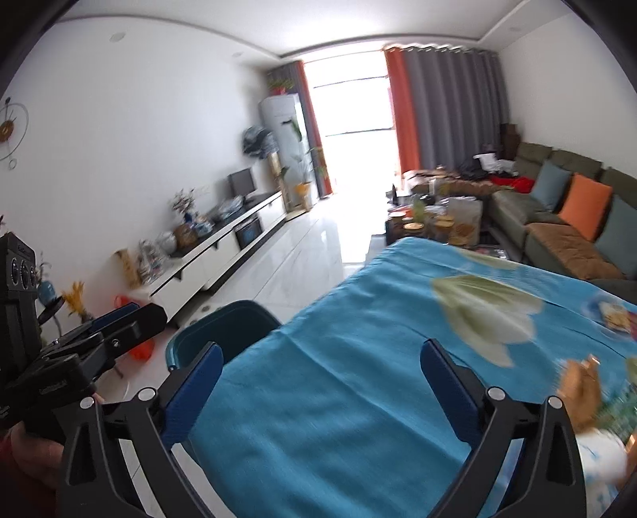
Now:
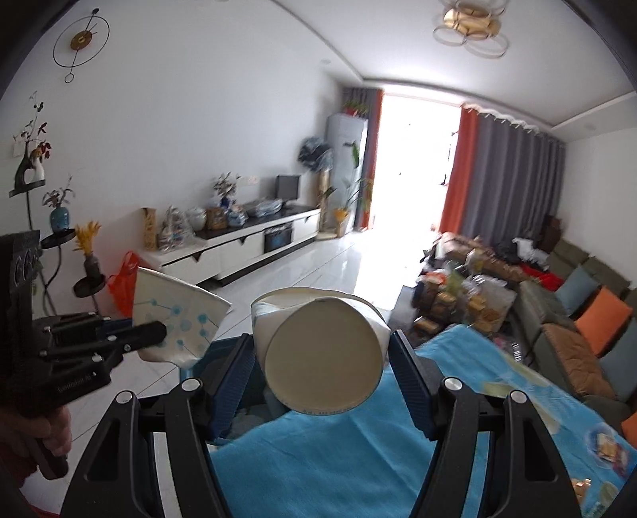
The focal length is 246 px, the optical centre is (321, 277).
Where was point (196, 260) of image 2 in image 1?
[179, 279]
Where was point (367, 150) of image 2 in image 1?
[307, 121]
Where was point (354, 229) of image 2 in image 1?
[321, 198]
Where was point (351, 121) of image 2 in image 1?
[282, 100]
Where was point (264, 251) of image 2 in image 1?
[240, 248]
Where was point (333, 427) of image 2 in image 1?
[276, 352]
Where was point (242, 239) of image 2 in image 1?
[215, 245]
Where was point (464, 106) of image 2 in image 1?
[385, 48]
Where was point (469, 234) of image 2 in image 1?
[431, 166]
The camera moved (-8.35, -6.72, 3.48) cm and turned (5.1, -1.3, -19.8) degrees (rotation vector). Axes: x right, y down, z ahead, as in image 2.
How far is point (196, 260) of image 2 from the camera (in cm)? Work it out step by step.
Same point in image 1: (179, 279)
Lens distortion: too large to triangulate
Estimated depth ≈ 157.1 cm
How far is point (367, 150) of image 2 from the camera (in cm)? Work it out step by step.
Same point in image 1: (307, 121)
Lens distortion: too large to triangulate
Estimated depth ≈ 336.2 cm
